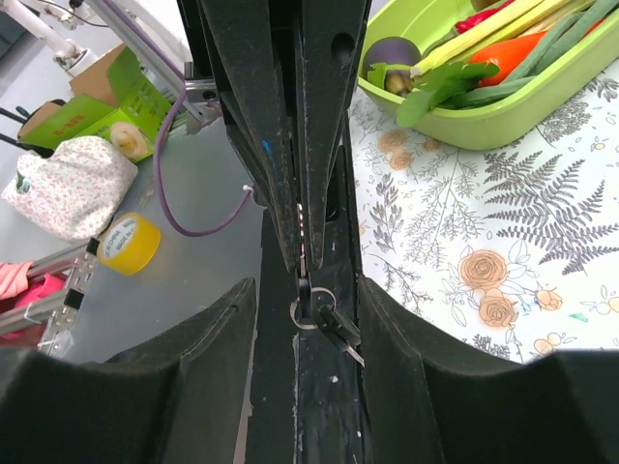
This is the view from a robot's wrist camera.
In camera coordinates, the spot at (344, 78) has a depth of five inches.
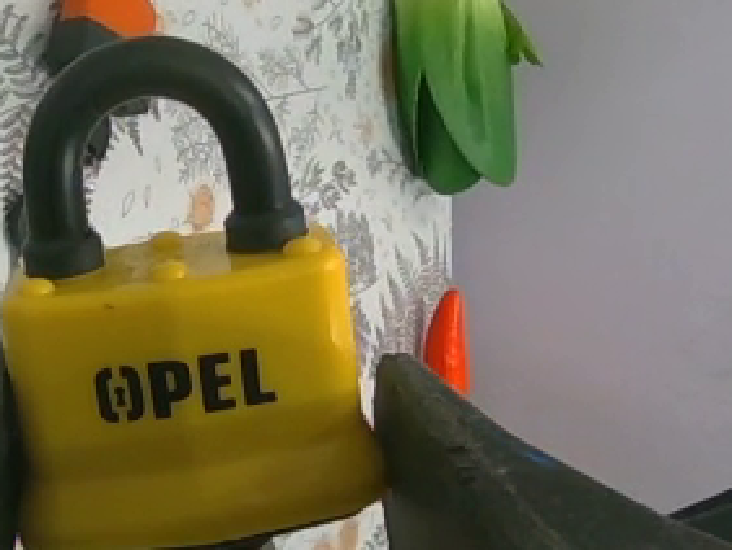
In camera coordinates, the spot at (320, 374) has a depth of five inches.
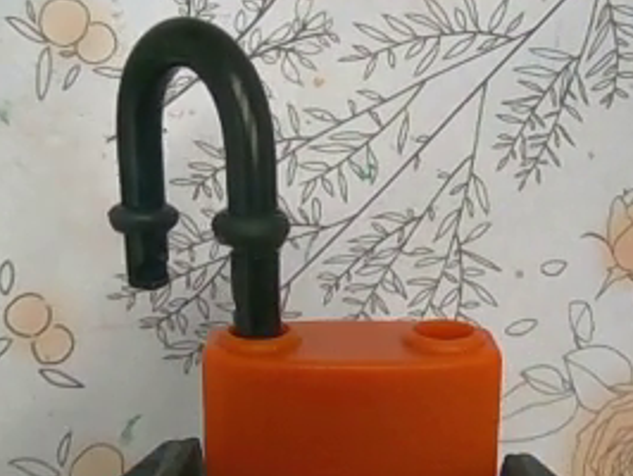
In camera coordinates, the spot at (374, 417) has a depth of five inches.
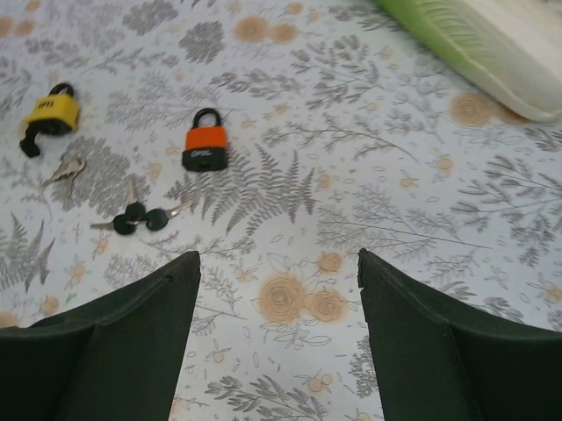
In camera coordinates, the spot at (154, 116) has a depth of fifteen inches.
